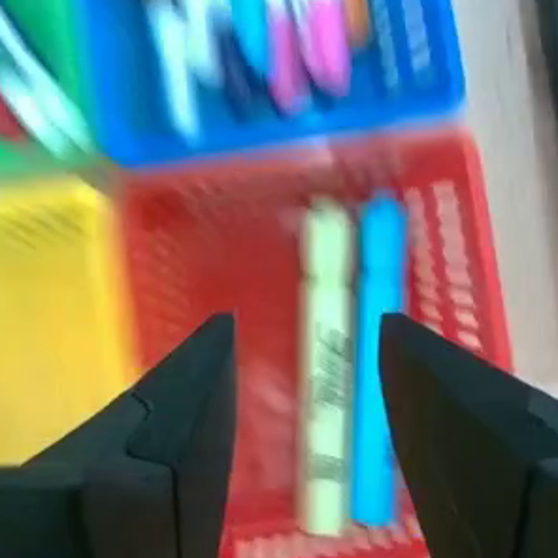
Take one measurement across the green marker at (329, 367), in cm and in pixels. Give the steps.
Physical size: about 1.8 cm
Endpoints: (302, 367), (351, 368)
Apparent size = sqrt((351 - 302)^2 + (368 - 367)^2) = 49 px
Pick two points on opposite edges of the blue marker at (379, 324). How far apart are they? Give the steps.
Physical size: about 11.9 cm
Endpoints: (372, 525), (385, 197)
Apparent size = sqrt((385 - 372)^2 + (525 - 197)^2) = 328 px
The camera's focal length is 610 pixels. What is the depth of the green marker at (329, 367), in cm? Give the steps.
Depth = focal length * physical size / apparent size = 610 * 1.8 / 49 = 22.4 cm
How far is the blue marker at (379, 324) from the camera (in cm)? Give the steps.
Depth = focal length * physical size / apparent size = 610 * 11.9 / 328 = 22.1 cm
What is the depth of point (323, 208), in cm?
23.0
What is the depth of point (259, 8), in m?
0.223
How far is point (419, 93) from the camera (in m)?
0.199
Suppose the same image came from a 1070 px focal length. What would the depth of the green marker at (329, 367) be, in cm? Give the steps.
Depth = focal length * physical size / apparent size = 1070 * 1.8 / 49 = 39.3 cm
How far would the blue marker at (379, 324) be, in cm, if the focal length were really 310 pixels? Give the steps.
Depth = focal length * physical size / apparent size = 310 * 11.9 / 328 = 11.2 cm
